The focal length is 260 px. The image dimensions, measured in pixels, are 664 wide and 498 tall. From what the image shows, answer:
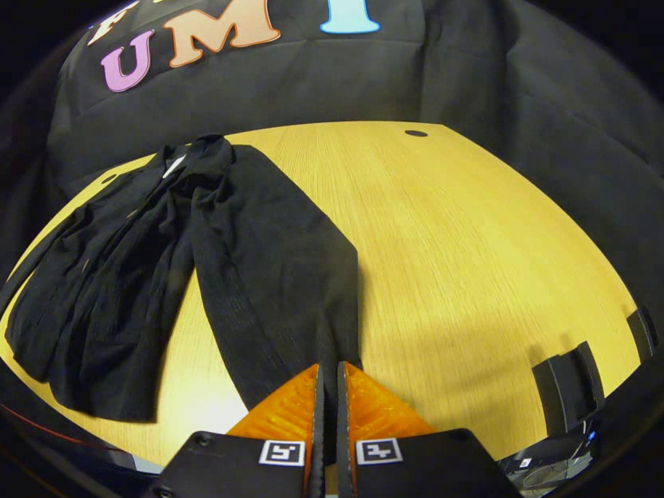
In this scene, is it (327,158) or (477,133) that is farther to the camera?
(477,133)

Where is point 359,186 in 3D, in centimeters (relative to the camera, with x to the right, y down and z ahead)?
(3.4, -8.8, 31.7)

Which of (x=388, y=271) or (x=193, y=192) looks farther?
(x=193, y=192)

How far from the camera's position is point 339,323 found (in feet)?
0.522

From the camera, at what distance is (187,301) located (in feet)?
0.616

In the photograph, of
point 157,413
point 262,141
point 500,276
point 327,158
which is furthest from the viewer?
point 262,141

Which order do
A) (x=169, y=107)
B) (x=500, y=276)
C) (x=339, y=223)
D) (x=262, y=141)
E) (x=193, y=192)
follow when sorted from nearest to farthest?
(x=500, y=276)
(x=339, y=223)
(x=193, y=192)
(x=262, y=141)
(x=169, y=107)

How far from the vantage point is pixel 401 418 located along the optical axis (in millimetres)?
75

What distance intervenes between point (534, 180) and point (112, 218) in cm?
104.1

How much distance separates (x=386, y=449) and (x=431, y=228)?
22.6cm

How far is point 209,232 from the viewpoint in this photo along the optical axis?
0.236 m

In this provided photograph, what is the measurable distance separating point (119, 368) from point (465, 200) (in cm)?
40.3

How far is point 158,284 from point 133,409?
0.127 meters

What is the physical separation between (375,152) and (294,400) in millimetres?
434

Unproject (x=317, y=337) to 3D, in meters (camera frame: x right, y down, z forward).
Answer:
(-0.008, 0.060, 0.150)

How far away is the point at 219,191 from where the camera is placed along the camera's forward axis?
28.8cm

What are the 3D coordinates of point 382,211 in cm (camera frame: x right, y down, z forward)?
(5.2, -4.5, 27.0)

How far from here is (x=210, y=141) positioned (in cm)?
43.7

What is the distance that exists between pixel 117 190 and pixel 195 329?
0.443 meters

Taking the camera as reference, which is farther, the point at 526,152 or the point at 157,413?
the point at 526,152

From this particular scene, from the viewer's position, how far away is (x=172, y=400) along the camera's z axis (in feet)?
0.401

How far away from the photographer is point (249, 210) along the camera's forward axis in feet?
0.883

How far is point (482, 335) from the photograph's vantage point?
0.492 feet
